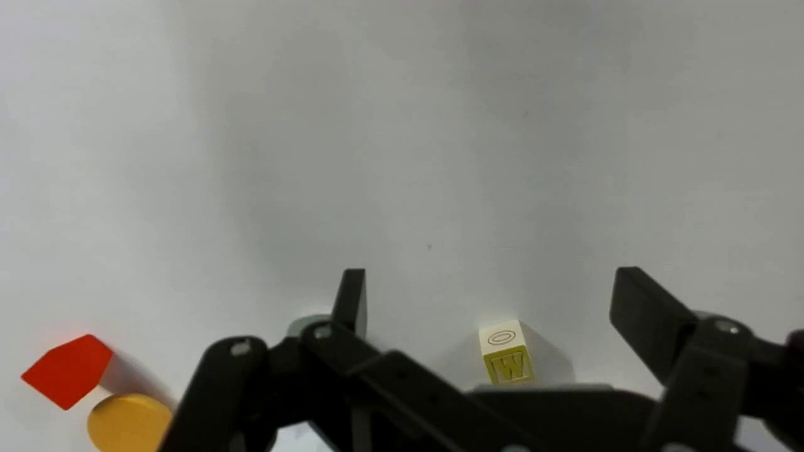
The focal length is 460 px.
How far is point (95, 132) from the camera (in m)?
0.297
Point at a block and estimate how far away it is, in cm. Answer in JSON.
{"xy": [504, 347], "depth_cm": 30.5}
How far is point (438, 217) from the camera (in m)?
0.303
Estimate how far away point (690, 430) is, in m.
0.074
